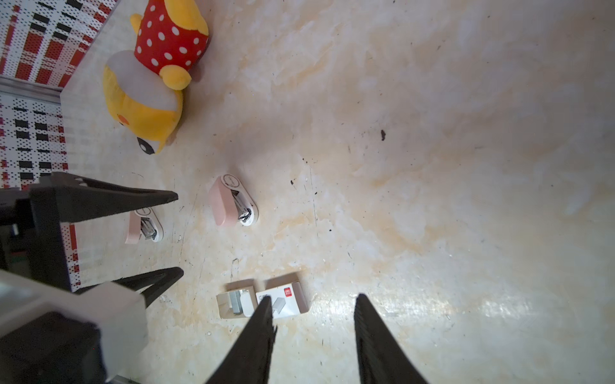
Swiping the pink stapler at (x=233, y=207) toward the gripper: right or left, from the camera's view?
Answer: Right
If a level laser beam moves downward across the image from its top, which of the pink stapler or the yellow plush toy does it cross first?
Answer: The yellow plush toy
Which direction, left or right, would you tug the yellow plush toy to get it nearer the middle of the image?
Answer: Right
